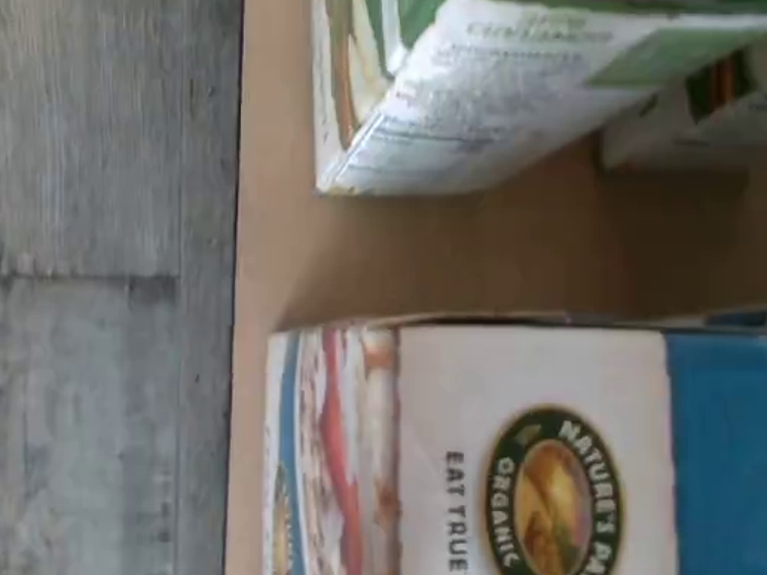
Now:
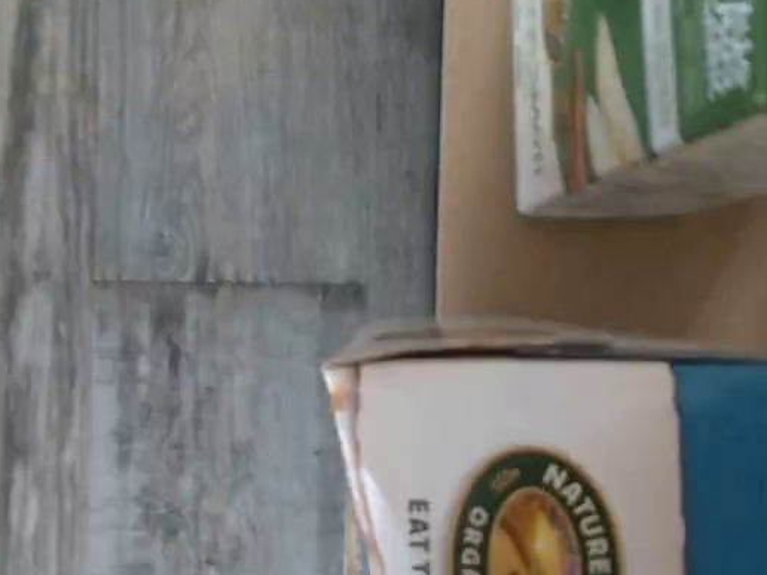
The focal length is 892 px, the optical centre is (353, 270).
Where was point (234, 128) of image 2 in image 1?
[34, 111]
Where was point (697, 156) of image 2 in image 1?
[424, 70]
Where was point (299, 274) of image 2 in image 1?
[104, 266]
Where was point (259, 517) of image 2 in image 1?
[55, 529]
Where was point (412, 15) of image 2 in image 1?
[226, 3]
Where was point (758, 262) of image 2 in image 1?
[553, 242]
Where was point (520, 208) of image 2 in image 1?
[320, 183]
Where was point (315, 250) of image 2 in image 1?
[122, 241]
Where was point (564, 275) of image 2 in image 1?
[364, 254]
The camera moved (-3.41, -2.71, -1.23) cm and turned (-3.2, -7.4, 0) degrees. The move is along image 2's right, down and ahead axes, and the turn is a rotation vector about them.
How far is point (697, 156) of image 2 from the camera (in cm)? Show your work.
Same point in image 1: (424, 70)
Lens distortion: small
Without the rotation = (424, 70) rotated by (3.2, 7.4, 0) degrees = (544, 13)
Parallax in x = 544 − 697 = -153 px
Pixels from centre = 544 − 353 = 191 px
Depth = (focal length × move right − pixels from centre × move ahead) ÷ parallax = (892 × (-3.41) − 191 × (-1.23)) ÷ (-153) = (-3041.72 − (-234.93)) ÷ (-153) = -2806.79 ÷ (-153) = 18.3 cm
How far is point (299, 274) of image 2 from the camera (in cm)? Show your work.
Same point in image 1: (104, 266)
Lens distortion: small
Without the rotation = (104, 266) rotated by (3.2, 7.4, 0) degrees = (224, 217)
Parallax in x = 224 − 299 = -75 px
Pixels from centre = 224 − 353 = -129 px
Depth = (focal length × move right − pixels from centre × move ahead) ÷ parallax = (892 × (-3.41) − (-129) × (-1.23)) ÷ (-75) = (-3041.72 − 158.67) ÷ (-75) = -3200.39 ÷ (-75) = 42.7 cm
